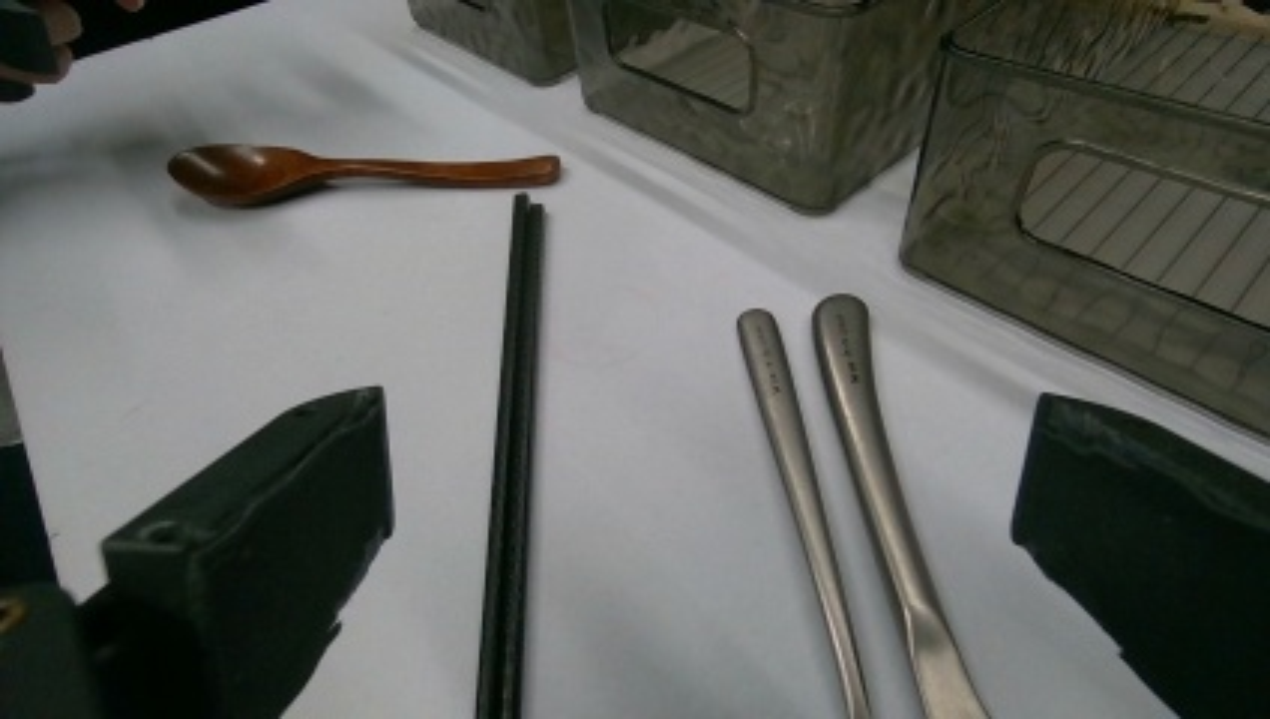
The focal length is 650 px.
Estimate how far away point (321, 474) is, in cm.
6.9
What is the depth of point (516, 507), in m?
0.179
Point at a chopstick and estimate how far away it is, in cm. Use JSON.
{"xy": [513, 441], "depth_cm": 19.4}
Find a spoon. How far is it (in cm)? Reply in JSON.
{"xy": [241, 175], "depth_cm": 29.3}
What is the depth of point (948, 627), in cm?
14.7
